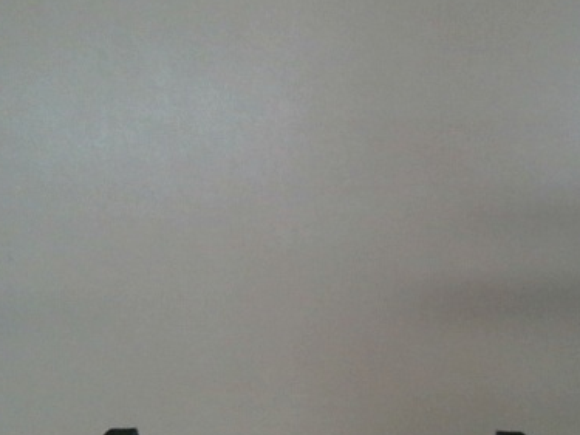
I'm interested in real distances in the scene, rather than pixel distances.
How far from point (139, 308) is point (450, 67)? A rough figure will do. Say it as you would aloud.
Forty-one centimetres
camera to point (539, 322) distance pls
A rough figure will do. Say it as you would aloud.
Sixty centimetres
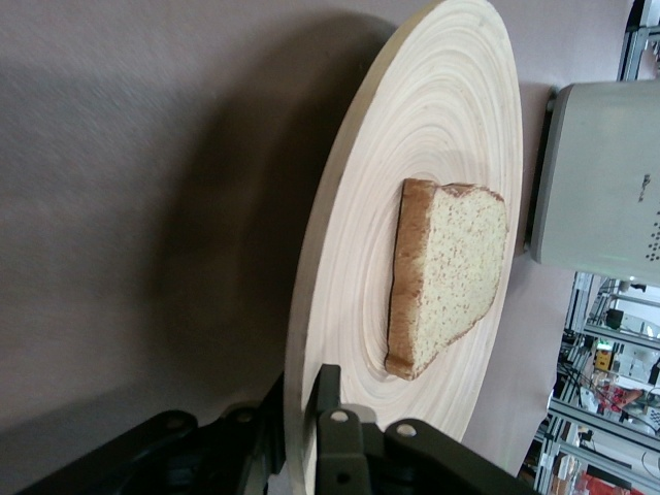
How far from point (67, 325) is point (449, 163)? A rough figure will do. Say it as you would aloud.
Twenty-two centimetres
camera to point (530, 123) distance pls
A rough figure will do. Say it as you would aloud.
Forty-seven centimetres
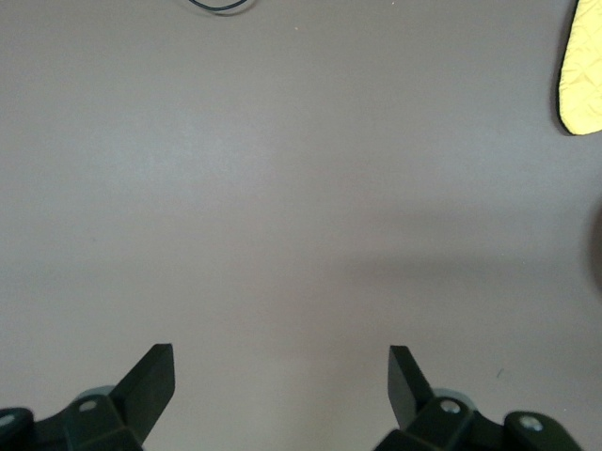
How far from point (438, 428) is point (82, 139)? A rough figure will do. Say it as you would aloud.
Sixty-eight centimetres
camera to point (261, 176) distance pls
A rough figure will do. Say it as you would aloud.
Sixty-one centimetres
